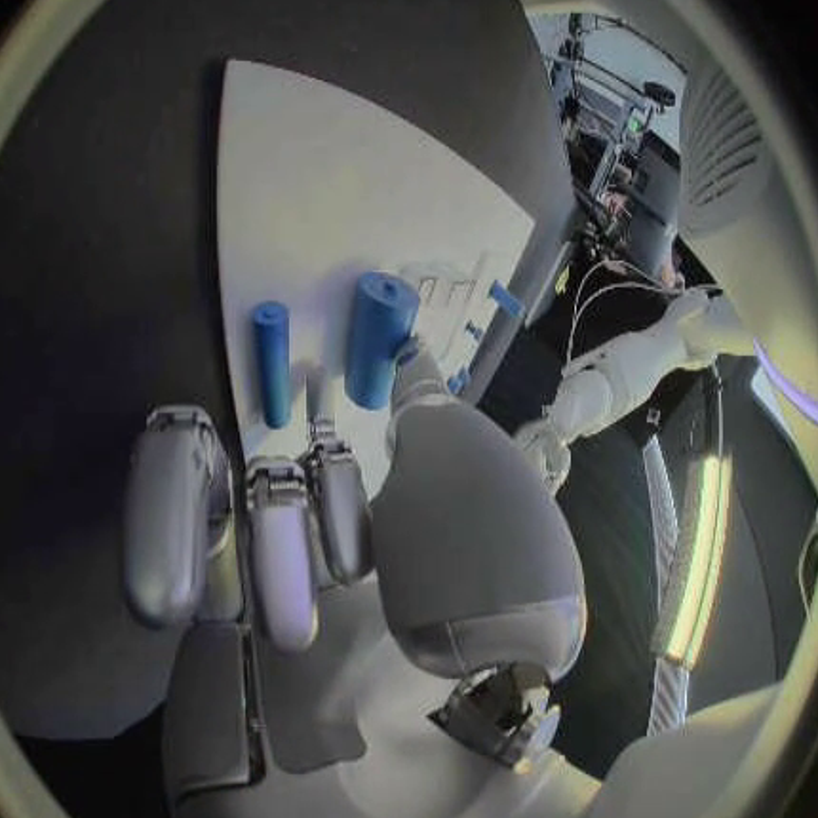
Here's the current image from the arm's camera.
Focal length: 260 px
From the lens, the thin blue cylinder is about 0.094 metres away.
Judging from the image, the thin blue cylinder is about 0.047 metres long.
